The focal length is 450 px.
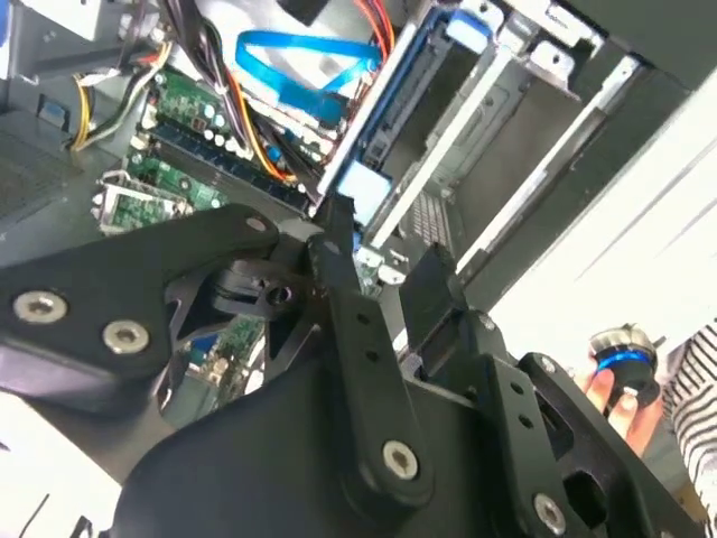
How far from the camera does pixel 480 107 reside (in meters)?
0.334

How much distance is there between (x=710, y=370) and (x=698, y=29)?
53.7 centimetres

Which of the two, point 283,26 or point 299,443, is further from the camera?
point 283,26

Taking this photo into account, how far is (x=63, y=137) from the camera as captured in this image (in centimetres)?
36.2

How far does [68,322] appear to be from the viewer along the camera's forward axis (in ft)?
0.206

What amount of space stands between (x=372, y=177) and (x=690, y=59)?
12.9 cm

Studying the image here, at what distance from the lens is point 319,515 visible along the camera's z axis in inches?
2.31

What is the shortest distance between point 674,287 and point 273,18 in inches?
16.23

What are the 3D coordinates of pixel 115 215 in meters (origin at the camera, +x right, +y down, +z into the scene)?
(-0.215, -0.046, 0.395)

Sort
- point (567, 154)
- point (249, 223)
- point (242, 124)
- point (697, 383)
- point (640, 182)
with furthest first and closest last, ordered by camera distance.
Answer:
point (697, 383) → point (640, 182) → point (242, 124) → point (567, 154) → point (249, 223)

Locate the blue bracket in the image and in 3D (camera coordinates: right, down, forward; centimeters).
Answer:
[361, 185], at (0.2, -3.9, 21.3)

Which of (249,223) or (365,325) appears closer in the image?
(365,325)

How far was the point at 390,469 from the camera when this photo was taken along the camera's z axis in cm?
6.1

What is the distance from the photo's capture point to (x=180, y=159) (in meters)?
0.347

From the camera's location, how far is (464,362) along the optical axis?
0.106 metres

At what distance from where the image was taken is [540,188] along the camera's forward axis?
19.4 centimetres

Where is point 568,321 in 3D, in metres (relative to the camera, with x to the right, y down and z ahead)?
(0.208, 0.053, 0.434)

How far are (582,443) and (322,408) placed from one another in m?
0.063
